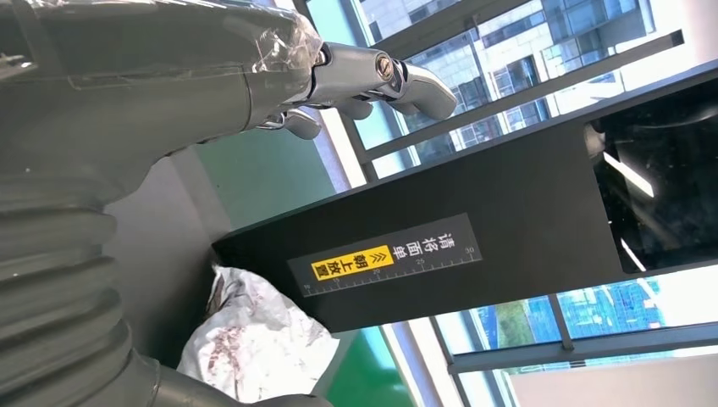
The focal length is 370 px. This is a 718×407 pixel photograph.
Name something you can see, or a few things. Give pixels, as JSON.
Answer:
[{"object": "parcel", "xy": [254, 339]}]

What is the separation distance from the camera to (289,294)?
42.5cm
